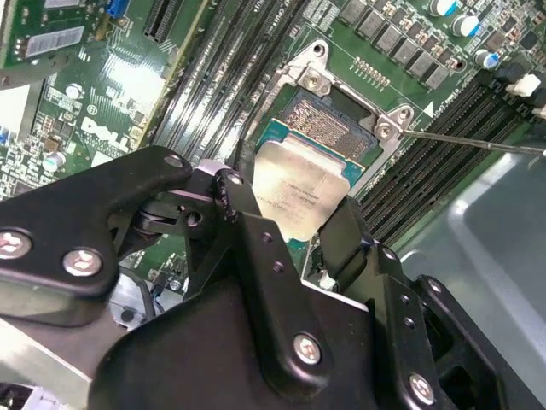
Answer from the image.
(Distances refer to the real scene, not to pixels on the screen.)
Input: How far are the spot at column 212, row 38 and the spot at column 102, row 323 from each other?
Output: 14.0 cm
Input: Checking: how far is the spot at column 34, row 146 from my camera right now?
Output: 19.1 cm
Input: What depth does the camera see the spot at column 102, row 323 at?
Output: 6.1 cm
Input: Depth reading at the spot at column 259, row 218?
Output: 9.2 cm
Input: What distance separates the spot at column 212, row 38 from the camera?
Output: 15.9 cm
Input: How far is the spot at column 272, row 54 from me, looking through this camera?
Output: 16.3 cm
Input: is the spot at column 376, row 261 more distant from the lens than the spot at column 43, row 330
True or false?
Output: true
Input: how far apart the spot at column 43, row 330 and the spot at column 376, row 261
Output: 9.2 cm
